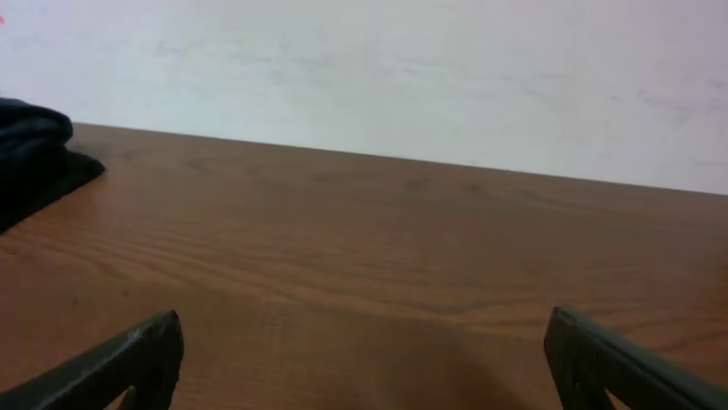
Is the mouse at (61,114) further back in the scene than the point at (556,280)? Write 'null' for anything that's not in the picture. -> null
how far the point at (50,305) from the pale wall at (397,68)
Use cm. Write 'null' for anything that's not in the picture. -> roughly 48.1 centimetres
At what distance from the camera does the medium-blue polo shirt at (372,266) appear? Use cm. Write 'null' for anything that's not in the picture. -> null
